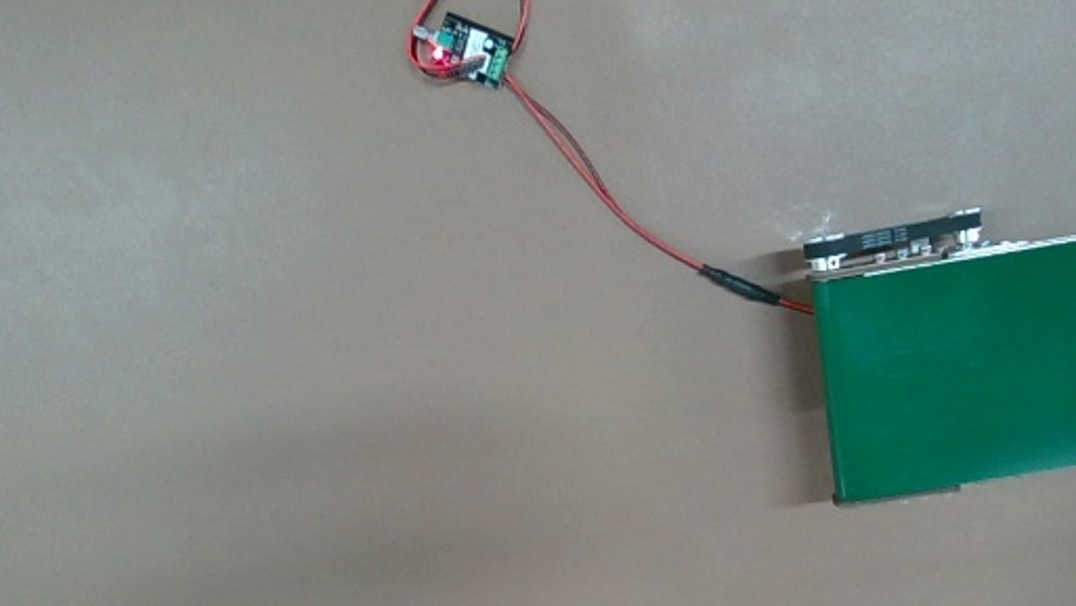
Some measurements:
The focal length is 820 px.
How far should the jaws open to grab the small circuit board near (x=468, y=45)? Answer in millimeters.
Somewhere near 35 mm.
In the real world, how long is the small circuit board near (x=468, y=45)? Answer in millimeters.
Estimated 50 mm.
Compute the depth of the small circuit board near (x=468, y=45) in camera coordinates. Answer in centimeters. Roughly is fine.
Looks like 54 cm.
